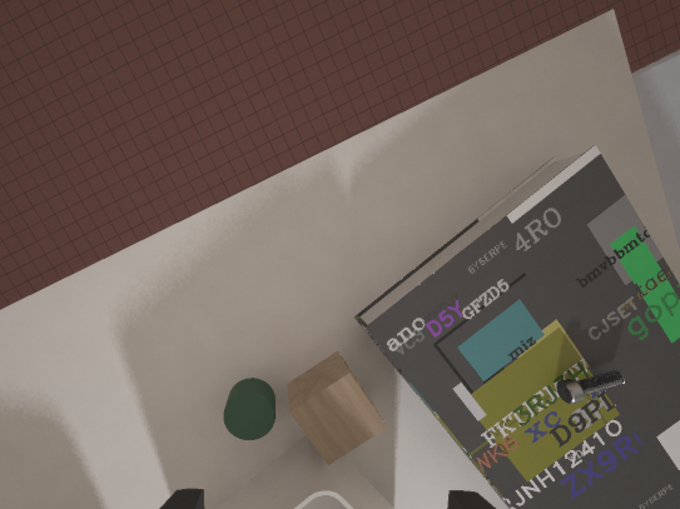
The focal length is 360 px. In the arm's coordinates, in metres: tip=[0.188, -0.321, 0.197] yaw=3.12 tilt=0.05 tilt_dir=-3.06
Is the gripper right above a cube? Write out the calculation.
Cube: pixel (333, 408)
Where the gripper would land: (301, 371)
Gap right in the picture ≈ 0.014 m
Gap up in the picture ≈ -0.006 m
Picture right, in the arm's axes = (cos(yaw), sin(yaw)) = (cos(3.12), sin(3.12)) = (-1.000, 0.022)
Picture up, in the arm's axes = (-sin(yaw), cos(yaw)) = (-0.022, -1.000)
Move = gap right × picture right + gap up × picture up = 0.014 × (-1.000, 0.022) + (-0.006) × (-0.022, -1.000) = (-0.014, 0.006) m
Target = tip + move = (0.188, -0.321) + (-0.014, 0.006) = (0.174, -0.315) m
Distance to move = √((-0.014)² + 0.006²) = 0.015 m
Lined up (within 0.02 m)? 0.015 < 0.02, so yes
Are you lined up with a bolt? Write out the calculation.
Bolt: pixel (587, 385)
Where the gripper would land: (301, 371)
Gap right in the picture ≈ 0.149 m
Gap up in the picture ≈ 0.005 m, after correcting for the viewing angle (in raw pixels, the point is below the landing spot)
Picture right, in the arm's axes = (cos(yaw), sin(yaw)) = (cos(3.12), sin(3.12)) = (-1.000, 0.022)
Picture up, in the arm's axes = (-sin(yaw), cos(yaw)) = (-0.022, -1.000)
Move = gap right × picture right + gap up × picture up = 0.149 × (-1.000, 0.022) + 0.005 × (-0.022, -1.000) = (-0.149, -0.002) m
Target = tip + move = (0.188, -0.321) + (-0.149, -0.002) = (0.039, -0.323) m
Distance to move = √((-0.149)² + (-0.002)²) = 0.149 m
Lined up (within 0.02 m)? 0.149 ≥ 0.02, so no
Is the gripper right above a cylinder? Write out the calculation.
Cylinder: pixel (249, 409)
Where the gripper would land: (301, 371)
Gap right in the picture ≈ -0.030 m
Gap up in the picture ≈ -0.014 m
Picture right, in the arm's axes = (cos(yaw), sin(yaw)) = (cos(3.12), sin(3.12)) = (-1.000, 0.022)
Picture up, in the arm's axes = (-sin(yaw), cos(yaw)) = (-0.022, -1.000)
Move = gap right × picture right + gap up × picture up = -0.030 × (-1.000, 0.022) + (-0.014) × (-0.022, -1.000) = (0.030, 0.013) m
Target = tip + move = (0.188, -0.321) + (0.030, 0.013) = (0.218, -0.308) m
Distance to move = √(0.030² + 0.013²) = 0.033 m
Lined up (within 0.02 m)? 0.033 ≥ 0.02, so no
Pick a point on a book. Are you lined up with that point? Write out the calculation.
Book: pixel (541, 332)
Where the gripper would land: (301, 371)
Gap right in the picture ≈ 0.127 m
Gap up in the picture ≈ 0.032 m
Picture right, in the arm's axes = (cos(yaw), sin(yaw)) = (cos(3.12), sin(3.12)) = (-1.000, 0.022)
Picture up, in the arm's axes = (-sin(yaw), cos(yaw)) = (-0.022, -1.000)
Move = gap right × picture right + gap up × picture up = 0.127 × (-1.000, 0.022) + 0.032 × (-0.022, -1.000) = (-0.128, -0.029) m
Target = tip + move = (0.188, -0.321) + (-0.128, -0.029) = (0.060, -0.350) m
Distance to move = √((-0.128)² + (-0.029)²) = 0.131 m
Lined up (within 0.02 m)? 0.131 ≥ 0.02, so no
